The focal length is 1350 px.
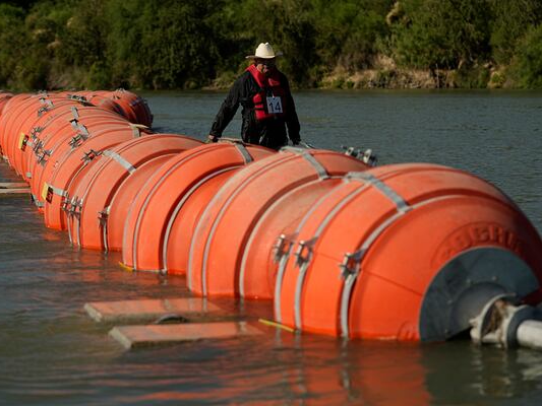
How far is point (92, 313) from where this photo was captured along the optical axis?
34.9 ft

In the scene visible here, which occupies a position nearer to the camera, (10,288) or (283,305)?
(283,305)

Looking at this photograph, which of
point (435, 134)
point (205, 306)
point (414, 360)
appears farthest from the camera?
point (435, 134)

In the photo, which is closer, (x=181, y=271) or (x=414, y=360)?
(x=414, y=360)

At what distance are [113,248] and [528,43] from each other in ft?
204

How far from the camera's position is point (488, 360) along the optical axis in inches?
347

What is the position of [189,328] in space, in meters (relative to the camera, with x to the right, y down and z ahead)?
(-0.59, 0.92, 9.83)

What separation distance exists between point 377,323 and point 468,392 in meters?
1.00

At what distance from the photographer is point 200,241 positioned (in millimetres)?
11122

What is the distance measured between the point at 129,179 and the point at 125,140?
1912 mm

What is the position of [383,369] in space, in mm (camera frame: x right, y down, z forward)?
(725, 1075, 8653)

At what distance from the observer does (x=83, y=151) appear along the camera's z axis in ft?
50.7

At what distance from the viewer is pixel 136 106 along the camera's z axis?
125 ft

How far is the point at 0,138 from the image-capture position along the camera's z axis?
99.0ft

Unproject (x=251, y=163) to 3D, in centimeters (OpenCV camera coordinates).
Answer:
(-16, -33, 1134)

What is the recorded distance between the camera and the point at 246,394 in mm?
8226

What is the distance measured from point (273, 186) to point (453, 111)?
3925cm

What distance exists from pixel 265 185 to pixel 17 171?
47.7 ft

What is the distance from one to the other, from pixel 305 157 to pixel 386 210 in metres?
1.98

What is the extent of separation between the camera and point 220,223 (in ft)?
35.6

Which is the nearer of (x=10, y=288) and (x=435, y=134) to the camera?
(x=10, y=288)

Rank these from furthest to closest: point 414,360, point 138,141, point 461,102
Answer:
point 461,102 → point 138,141 → point 414,360

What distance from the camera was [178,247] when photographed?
40.5 feet
